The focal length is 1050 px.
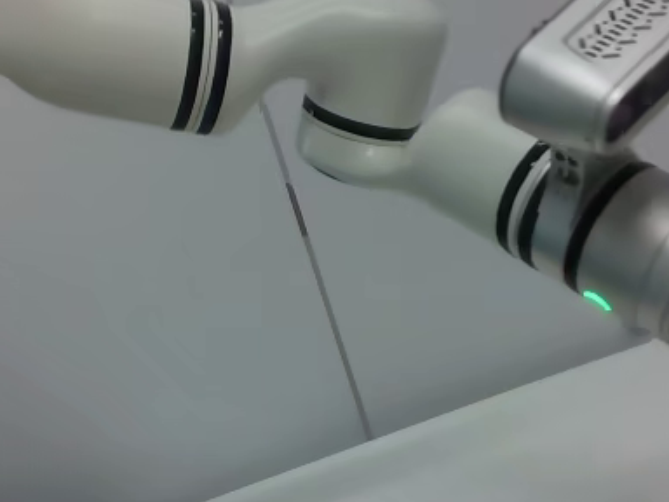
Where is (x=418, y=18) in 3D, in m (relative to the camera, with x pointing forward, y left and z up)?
(0.483, -0.038, 0.105)

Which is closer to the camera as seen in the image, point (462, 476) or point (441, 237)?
point (462, 476)

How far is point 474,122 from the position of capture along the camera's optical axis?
0.482 metres

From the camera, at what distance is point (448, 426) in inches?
32.30

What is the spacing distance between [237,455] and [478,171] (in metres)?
0.432

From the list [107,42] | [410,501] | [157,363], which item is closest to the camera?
[107,42]

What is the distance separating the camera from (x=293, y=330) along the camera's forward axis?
829 mm

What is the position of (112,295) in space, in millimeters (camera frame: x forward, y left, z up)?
(801, 169, -34)

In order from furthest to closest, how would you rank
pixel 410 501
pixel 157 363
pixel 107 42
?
1. pixel 157 363
2. pixel 410 501
3. pixel 107 42

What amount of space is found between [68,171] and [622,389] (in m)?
0.442

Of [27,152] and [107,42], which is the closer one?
[107,42]

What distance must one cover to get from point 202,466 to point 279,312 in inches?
5.35

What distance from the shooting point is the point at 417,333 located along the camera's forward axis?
853mm

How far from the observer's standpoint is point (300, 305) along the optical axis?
82.9 cm

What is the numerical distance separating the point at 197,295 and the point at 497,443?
0.253m

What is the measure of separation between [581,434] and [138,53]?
426 mm

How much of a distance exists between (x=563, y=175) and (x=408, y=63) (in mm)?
92

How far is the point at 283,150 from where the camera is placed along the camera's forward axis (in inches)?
32.08

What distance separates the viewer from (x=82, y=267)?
2.608 feet

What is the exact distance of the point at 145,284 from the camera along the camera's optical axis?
2.640 feet

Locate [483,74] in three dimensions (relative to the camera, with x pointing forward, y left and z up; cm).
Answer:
(84.3, -11.8, 13.9)

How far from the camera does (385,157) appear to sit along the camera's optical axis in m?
0.503

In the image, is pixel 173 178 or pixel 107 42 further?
pixel 173 178
